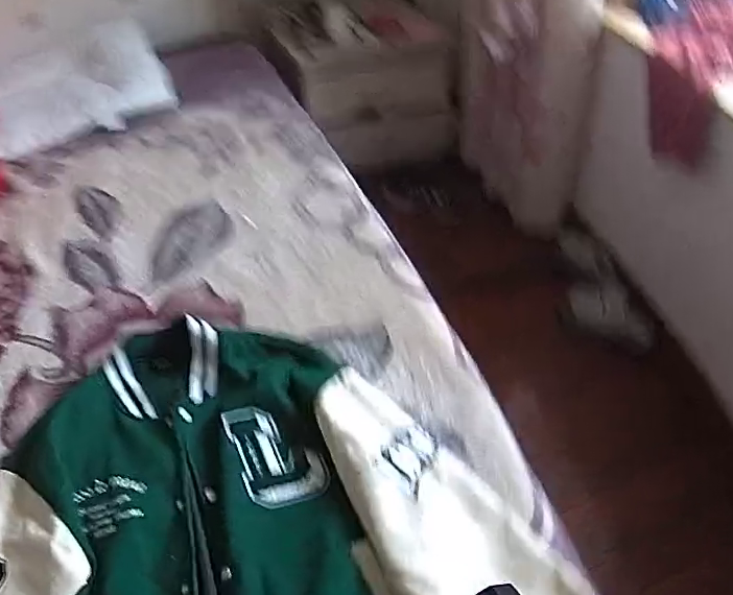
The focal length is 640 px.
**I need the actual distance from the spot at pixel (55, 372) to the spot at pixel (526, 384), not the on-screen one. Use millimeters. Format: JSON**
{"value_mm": 1019}

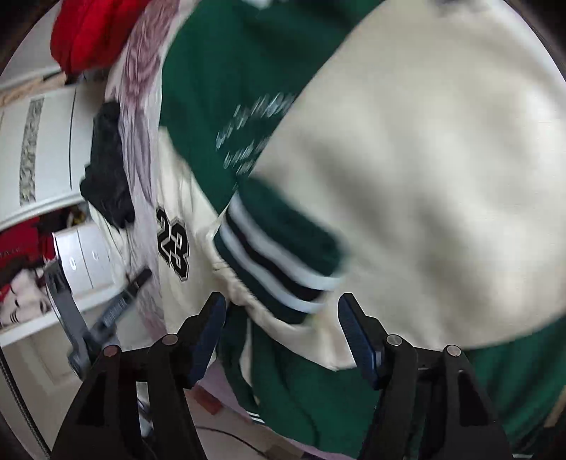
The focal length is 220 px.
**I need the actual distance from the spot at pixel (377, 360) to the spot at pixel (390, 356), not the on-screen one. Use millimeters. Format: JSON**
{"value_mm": 5}

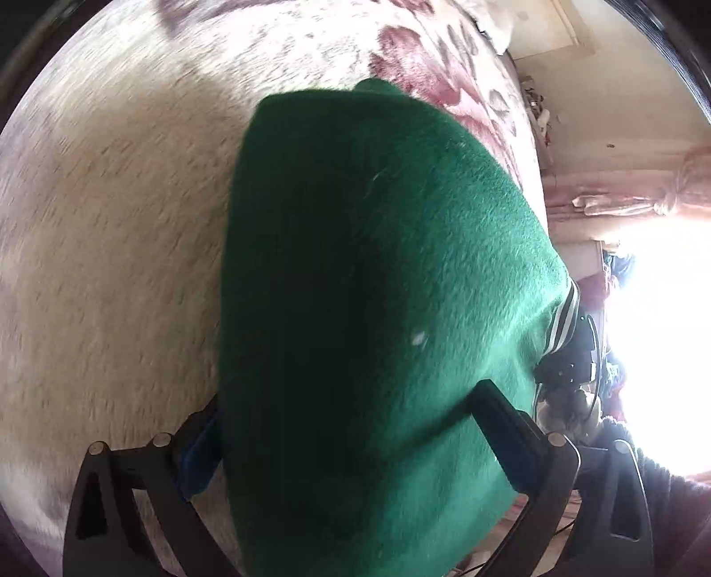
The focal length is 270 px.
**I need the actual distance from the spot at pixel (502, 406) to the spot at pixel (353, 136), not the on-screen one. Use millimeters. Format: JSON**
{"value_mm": 105}

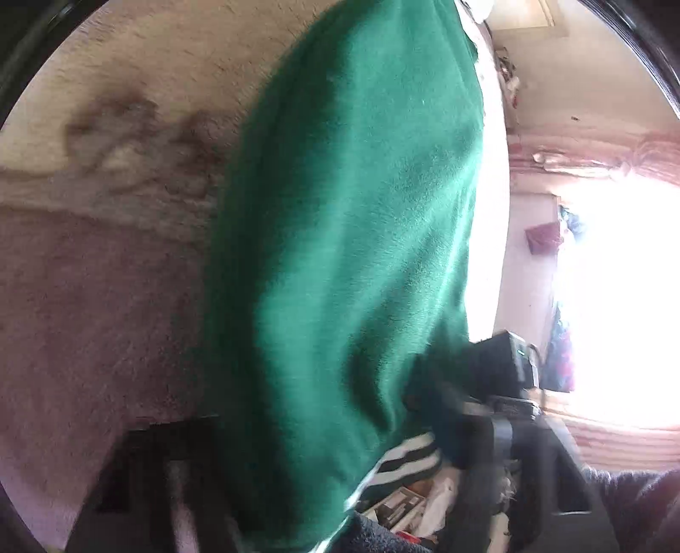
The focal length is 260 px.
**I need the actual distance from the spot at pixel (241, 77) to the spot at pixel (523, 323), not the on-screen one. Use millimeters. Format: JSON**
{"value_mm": 1491}

